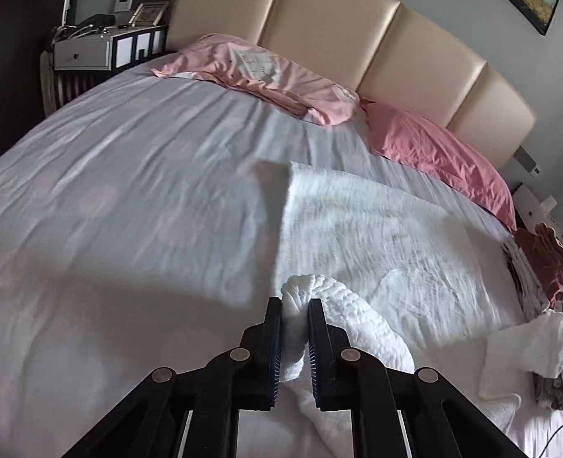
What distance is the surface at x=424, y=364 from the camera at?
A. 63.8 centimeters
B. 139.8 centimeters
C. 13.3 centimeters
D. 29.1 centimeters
D
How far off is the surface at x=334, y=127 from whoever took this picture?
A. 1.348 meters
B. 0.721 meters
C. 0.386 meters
B
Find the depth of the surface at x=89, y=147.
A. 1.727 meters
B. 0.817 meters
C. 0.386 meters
C
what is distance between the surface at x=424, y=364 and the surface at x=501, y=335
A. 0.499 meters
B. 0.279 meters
B
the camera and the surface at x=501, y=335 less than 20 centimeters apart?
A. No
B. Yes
A
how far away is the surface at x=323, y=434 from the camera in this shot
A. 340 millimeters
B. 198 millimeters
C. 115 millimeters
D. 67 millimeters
B
